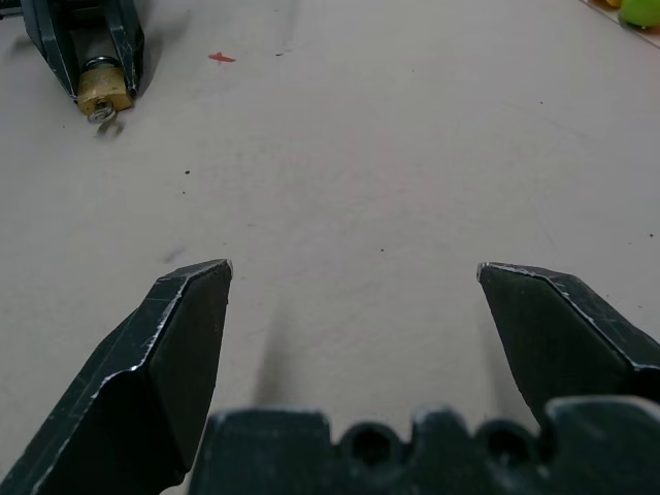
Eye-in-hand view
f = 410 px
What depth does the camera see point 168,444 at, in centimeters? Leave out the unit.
6.4
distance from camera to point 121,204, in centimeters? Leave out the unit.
17.4
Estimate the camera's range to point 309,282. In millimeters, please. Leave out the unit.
149
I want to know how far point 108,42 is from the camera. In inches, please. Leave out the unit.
9.4
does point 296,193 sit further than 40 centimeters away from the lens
no
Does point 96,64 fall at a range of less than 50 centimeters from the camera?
yes
